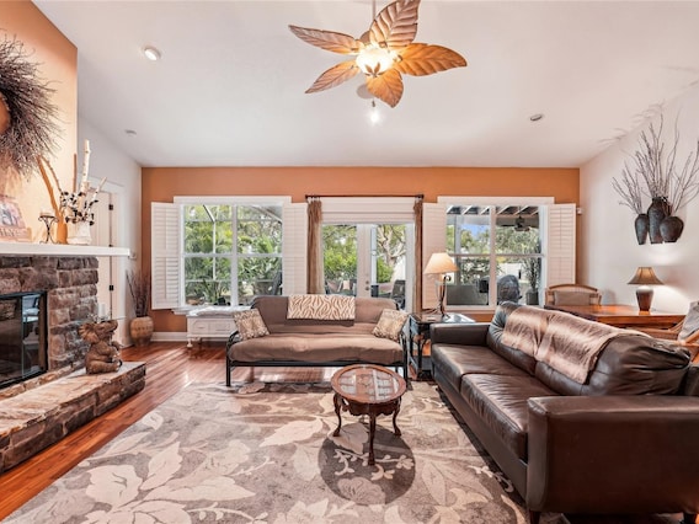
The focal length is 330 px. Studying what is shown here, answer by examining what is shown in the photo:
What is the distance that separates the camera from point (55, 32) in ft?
9.33

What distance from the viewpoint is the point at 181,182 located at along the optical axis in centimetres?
511

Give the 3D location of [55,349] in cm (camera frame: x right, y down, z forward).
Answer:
(-250, 75, 280)

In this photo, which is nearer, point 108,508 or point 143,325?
point 108,508

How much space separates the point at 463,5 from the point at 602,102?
7.13 feet

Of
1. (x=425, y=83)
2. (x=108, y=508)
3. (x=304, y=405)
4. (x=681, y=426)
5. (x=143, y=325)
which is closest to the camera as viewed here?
(x=681, y=426)

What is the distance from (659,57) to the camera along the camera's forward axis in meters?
3.01

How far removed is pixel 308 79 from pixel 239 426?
3298 mm

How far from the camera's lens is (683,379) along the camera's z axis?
1.64 metres

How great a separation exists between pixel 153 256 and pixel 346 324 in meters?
3.24

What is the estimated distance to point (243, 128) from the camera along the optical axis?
4.14 metres

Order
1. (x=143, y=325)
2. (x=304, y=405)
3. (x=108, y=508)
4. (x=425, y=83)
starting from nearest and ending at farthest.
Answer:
(x=108, y=508) < (x=304, y=405) < (x=425, y=83) < (x=143, y=325)

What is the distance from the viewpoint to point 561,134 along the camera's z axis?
13.8ft

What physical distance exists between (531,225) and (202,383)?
516 cm

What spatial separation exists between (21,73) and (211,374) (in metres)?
3.08

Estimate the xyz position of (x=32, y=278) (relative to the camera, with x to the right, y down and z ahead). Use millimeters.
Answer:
(-2519, 133, 2617)

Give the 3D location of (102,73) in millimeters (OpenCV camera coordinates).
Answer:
(-2475, -1895, 3294)

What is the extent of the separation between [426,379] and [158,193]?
4749mm

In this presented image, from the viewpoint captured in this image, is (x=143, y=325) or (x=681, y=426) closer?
(x=681, y=426)

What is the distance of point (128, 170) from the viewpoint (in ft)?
15.6

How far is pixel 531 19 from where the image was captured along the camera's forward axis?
2687 mm

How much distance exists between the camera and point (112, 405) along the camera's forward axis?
2.83 m

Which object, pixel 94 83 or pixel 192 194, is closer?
pixel 94 83
